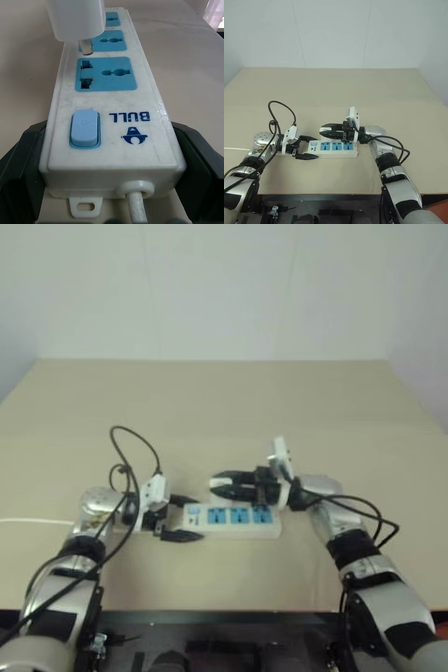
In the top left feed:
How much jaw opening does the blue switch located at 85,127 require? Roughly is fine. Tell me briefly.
Looks like 1 centimeter.
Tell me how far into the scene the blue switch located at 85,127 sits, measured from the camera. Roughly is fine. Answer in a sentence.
The blue switch located at 85,127 sits about 8 centimeters away.
